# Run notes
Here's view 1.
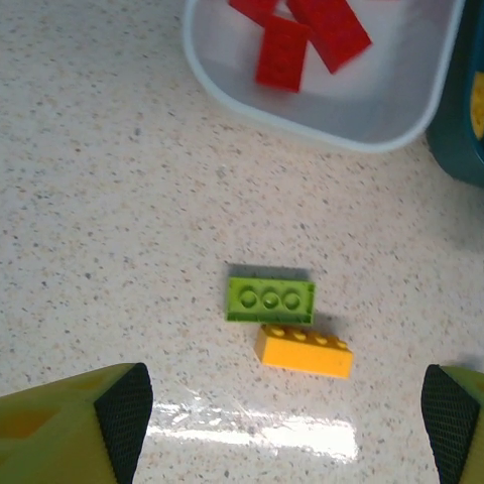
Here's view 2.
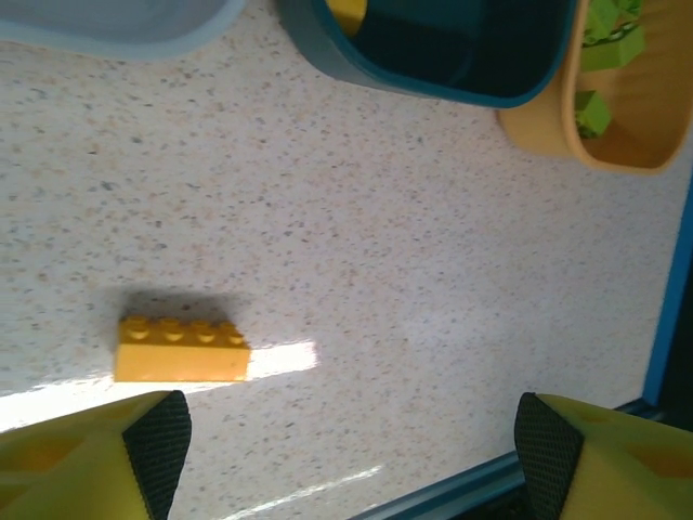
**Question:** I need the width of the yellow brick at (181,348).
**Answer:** about 1.3 inches

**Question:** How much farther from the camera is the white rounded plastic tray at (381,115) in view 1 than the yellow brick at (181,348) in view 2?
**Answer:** 3.9 inches

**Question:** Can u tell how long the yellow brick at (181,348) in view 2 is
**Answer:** about 2.5 inches

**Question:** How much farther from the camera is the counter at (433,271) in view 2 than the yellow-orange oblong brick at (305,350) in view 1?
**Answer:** 1.9 inches

